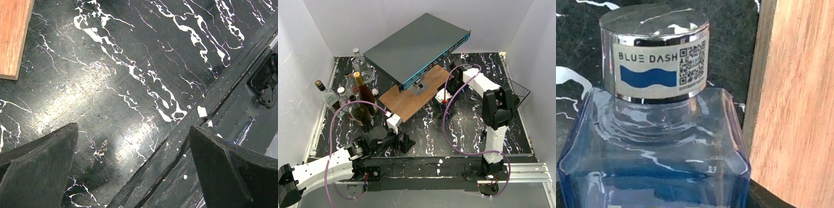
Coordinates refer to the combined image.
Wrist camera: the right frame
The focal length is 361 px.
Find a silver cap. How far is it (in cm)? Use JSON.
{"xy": [655, 51], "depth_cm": 9.9}
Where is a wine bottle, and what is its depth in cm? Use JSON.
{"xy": [652, 176], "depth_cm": 10.2}
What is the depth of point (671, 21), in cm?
10.4
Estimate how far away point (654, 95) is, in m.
0.106
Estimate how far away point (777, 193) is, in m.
0.234
